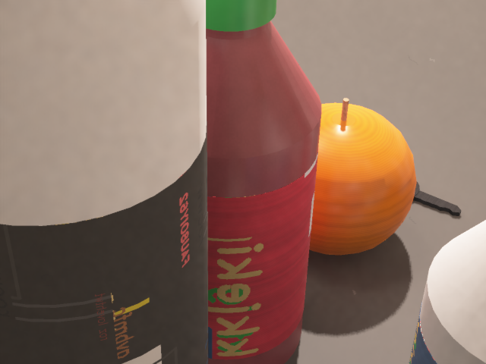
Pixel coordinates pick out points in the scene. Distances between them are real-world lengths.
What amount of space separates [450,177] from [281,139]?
0.200 m

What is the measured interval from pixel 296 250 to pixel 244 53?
0.081 m

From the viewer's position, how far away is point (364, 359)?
0.353 meters

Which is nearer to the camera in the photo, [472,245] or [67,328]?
[67,328]

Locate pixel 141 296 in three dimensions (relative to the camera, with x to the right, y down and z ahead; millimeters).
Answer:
(-25, 28, 212)

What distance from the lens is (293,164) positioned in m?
0.285

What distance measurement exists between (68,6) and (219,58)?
10.9cm

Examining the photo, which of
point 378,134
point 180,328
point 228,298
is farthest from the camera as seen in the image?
point 378,134

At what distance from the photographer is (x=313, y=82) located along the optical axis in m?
0.524

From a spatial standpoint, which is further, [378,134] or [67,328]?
[378,134]

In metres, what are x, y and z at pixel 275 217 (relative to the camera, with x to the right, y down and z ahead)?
(0.011, 0.012, 0.294)

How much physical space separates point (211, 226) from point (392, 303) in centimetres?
12.2

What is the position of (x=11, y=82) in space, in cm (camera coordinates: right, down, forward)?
(-4.4, -1.9, 16.5)

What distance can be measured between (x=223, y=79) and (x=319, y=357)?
0.456 ft

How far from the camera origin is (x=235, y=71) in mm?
270

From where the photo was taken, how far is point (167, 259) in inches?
8.36

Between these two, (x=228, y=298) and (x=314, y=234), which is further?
(x=314, y=234)

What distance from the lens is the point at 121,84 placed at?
0.174m

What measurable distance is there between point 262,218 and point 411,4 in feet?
1.192

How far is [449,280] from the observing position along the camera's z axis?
239 mm

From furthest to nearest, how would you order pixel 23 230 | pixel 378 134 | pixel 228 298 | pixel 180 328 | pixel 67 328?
pixel 378 134 > pixel 228 298 > pixel 180 328 > pixel 67 328 > pixel 23 230

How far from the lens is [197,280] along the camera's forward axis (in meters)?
0.233

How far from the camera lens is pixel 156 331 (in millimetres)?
223
